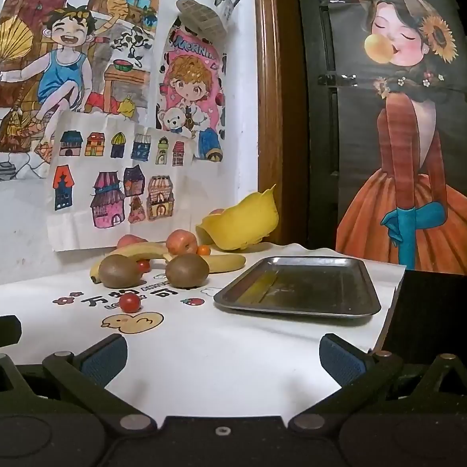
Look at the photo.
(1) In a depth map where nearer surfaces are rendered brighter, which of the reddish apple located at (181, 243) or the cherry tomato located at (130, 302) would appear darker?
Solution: the reddish apple
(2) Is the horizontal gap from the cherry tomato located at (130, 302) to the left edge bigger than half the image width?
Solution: no
